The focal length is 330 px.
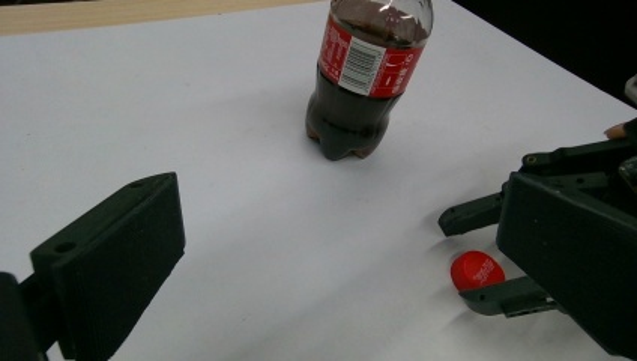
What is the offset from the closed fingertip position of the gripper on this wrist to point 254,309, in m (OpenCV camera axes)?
(-0.043, 0.060, 0.056)

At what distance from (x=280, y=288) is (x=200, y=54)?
0.758 feet

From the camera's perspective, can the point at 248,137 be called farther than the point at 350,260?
Yes

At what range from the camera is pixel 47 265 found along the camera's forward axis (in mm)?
55

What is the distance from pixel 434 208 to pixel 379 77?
10.6cm

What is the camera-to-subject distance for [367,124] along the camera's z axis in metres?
0.221

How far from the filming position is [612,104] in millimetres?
403

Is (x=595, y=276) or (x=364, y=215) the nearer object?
(x=595, y=276)

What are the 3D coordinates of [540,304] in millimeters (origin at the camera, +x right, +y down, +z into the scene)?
(113, 63, 164)

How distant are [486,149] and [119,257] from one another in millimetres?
302

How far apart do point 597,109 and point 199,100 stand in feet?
1.479

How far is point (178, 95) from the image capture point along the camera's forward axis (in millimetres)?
259

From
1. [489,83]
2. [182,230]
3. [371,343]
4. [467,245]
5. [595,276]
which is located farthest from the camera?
[489,83]

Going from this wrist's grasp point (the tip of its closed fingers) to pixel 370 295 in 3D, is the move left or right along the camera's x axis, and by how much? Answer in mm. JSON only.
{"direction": "right", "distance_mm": 20}

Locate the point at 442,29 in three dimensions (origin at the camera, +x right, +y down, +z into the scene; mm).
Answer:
(174, -208, 447)

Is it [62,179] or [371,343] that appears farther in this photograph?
[62,179]

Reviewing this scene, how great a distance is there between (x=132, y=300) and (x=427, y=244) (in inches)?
7.30

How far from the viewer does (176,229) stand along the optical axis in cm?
8.9

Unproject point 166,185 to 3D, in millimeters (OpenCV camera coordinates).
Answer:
(-39, 2, 84)

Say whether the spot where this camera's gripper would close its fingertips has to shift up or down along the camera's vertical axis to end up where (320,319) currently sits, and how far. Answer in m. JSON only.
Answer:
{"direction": "down", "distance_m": 0.067}

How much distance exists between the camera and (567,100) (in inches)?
15.29

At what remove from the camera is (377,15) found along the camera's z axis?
179 mm

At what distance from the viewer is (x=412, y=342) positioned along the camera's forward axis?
0.173m

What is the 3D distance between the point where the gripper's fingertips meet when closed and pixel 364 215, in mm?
112

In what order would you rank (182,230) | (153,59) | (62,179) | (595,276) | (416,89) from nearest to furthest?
(595,276), (182,230), (62,179), (153,59), (416,89)

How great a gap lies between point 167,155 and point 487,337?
22.8 centimetres

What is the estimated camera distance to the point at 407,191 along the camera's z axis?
0.797 feet
